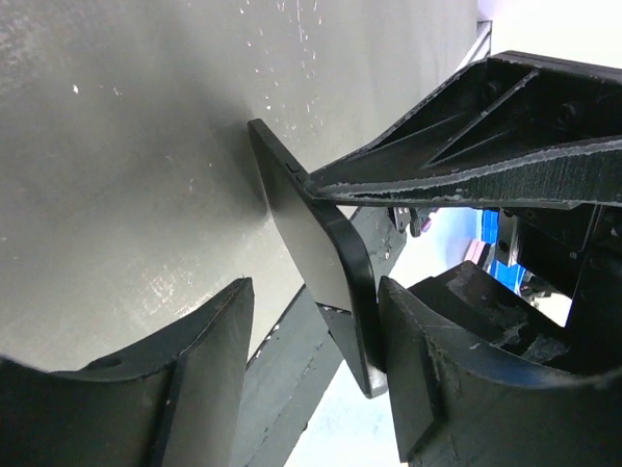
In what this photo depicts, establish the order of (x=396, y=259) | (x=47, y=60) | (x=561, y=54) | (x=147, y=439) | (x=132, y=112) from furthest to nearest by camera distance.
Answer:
(x=561, y=54) > (x=396, y=259) > (x=132, y=112) > (x=47, y=60) > (x=147, y=439)

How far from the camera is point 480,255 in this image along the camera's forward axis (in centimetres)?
78.9

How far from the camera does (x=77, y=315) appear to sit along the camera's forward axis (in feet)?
0.542

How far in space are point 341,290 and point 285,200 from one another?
6.0cm

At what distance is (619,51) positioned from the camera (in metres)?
0.568

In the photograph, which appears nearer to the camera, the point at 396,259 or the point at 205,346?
the point at 205,346

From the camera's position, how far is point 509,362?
7.3 cm

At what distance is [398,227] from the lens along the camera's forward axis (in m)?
0.429

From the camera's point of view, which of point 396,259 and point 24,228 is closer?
point 24,228

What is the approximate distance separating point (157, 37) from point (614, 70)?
0.165 metres

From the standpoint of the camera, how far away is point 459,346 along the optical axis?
3.28 inches

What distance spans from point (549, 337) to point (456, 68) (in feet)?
1.514

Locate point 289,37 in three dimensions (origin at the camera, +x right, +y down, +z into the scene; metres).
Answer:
(-0.013, -0.117, 0.242)

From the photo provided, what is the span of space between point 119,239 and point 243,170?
82mm

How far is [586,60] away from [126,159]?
685 mm

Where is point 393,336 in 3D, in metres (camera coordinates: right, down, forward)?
(0.024, 0.030, 0.117)

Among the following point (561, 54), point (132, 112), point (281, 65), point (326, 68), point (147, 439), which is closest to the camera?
point (147, 439)

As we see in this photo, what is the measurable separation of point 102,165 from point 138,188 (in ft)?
0.064

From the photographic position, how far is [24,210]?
0.141m

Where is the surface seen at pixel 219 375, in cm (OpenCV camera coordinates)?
(-2.2, 3.5, 10.0)

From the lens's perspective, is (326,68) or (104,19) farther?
(326,68)

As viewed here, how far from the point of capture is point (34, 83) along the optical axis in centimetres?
13.6

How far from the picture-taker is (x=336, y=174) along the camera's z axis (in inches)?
5.23
